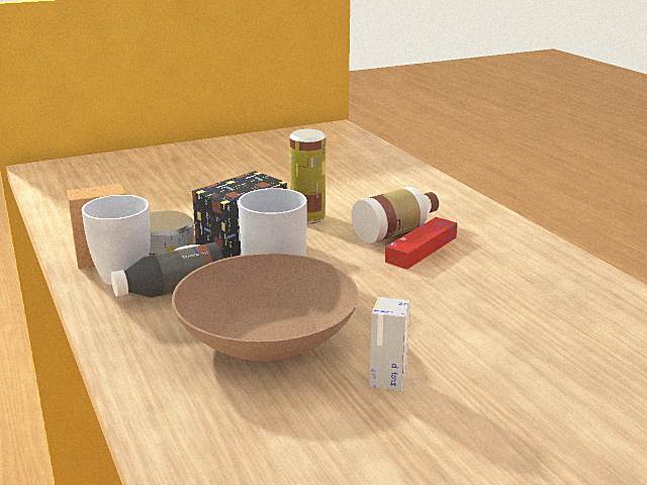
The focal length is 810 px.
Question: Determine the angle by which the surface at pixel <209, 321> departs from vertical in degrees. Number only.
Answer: 51

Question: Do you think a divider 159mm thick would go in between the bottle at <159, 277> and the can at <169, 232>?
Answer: No

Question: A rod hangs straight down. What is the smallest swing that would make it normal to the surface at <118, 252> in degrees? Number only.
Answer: 84

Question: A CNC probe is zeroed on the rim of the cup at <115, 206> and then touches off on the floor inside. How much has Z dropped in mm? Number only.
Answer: 97

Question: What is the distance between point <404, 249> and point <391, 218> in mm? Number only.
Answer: 68

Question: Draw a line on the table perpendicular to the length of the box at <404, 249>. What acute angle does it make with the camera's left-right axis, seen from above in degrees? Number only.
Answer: 38

